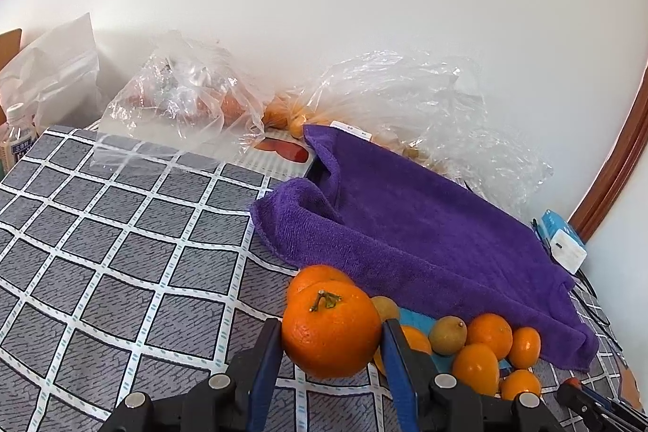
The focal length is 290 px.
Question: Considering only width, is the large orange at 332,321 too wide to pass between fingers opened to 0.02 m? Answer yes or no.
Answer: yes

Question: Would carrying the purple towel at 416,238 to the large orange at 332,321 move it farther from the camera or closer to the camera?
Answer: closer

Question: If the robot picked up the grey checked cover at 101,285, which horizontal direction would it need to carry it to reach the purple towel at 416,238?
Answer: right

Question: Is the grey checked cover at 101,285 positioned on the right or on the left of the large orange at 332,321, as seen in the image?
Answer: left

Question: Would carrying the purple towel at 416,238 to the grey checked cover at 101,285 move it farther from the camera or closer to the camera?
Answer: closer

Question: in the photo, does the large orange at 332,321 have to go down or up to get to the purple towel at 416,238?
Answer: up

